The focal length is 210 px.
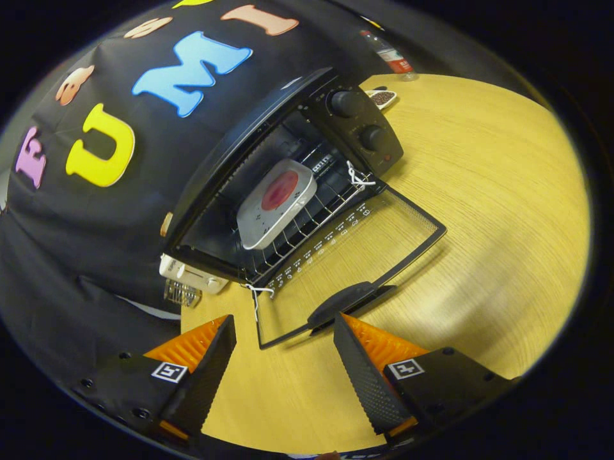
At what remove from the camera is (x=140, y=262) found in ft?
2.06

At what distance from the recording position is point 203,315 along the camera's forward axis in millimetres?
398

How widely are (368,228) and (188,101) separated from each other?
645 mm

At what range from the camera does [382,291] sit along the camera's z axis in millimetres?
191

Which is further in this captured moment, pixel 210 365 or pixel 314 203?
pixel 314 203

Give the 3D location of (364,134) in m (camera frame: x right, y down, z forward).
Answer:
(0.073, -0.134, 0.220)

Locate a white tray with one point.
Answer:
[277, 211]

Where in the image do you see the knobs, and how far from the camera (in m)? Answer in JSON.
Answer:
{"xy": [342, 104], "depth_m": 0.181}

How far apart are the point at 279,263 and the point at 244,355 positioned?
0.19 m

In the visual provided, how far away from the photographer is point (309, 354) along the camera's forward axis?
210 millimetres

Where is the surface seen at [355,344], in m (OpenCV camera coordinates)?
(0.029, 0.073, 0.095)

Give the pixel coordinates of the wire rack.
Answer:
(313,223)

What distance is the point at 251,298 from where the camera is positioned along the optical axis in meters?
0.34

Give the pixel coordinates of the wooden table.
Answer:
(499, 211)

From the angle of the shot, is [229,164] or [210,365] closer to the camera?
[210,365]

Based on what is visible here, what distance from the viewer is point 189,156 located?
1.742 feet

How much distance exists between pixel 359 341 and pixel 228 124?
0.67 m

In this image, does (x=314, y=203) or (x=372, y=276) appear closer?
(x=372, y=276)

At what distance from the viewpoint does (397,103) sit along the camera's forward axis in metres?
0.40

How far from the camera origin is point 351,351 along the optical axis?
0.10 m

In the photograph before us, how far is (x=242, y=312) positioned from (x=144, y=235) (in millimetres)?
572
